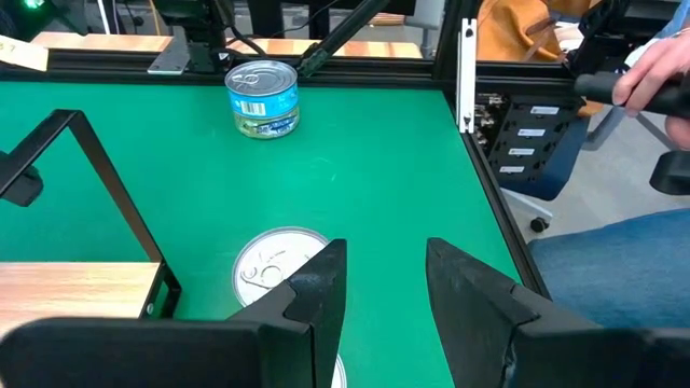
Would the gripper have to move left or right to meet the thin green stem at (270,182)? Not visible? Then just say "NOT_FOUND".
NOT_FOUND
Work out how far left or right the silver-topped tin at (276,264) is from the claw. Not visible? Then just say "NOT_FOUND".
For the fingers to line up with the silver-topped tin at (276,264), the hand should shift 0.069 m left.
